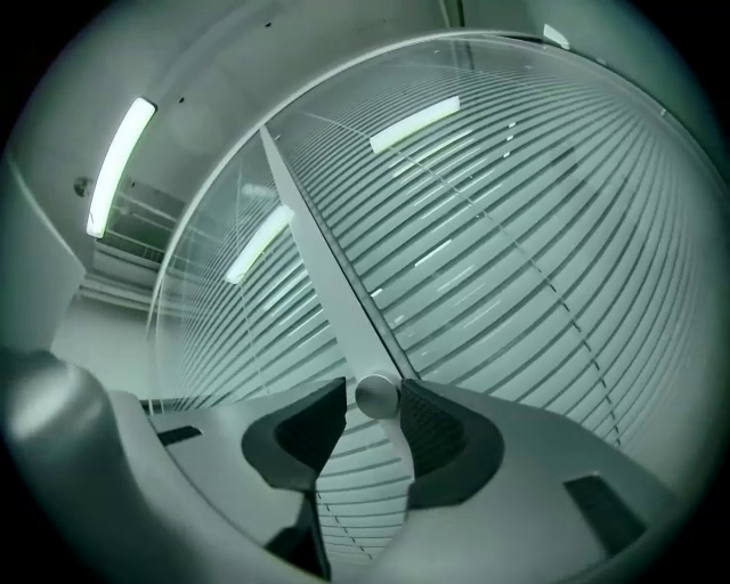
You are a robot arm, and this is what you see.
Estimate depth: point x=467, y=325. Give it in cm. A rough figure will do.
13

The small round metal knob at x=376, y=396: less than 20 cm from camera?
yes

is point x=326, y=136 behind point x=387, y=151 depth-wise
yes

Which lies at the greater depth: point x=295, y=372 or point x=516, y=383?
point x=295, y=372

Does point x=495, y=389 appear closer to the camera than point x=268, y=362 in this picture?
yes

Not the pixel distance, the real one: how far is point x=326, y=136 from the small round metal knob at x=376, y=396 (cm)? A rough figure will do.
48

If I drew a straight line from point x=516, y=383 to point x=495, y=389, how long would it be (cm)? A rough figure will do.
2

